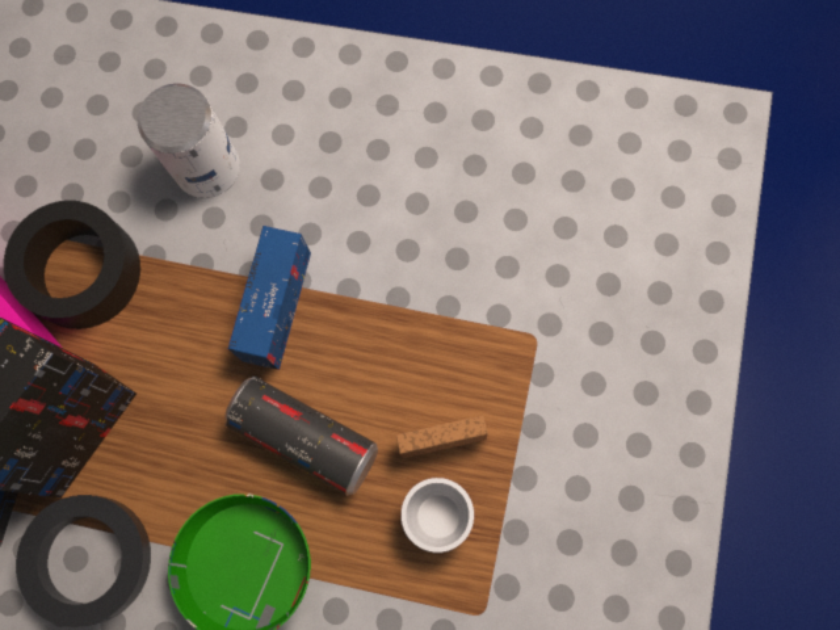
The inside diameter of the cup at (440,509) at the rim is 5.4 cm.
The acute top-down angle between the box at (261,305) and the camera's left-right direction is 77 deg.
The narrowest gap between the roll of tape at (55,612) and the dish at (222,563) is 2.9 cm.
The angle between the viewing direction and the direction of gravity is 14 deg.
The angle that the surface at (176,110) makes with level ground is 0 deg.
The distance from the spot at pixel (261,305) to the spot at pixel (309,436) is 12.5 cm.
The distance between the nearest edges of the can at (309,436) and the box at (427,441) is 1.9 cm.
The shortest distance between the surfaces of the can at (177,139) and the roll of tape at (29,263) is 6.8 cm.
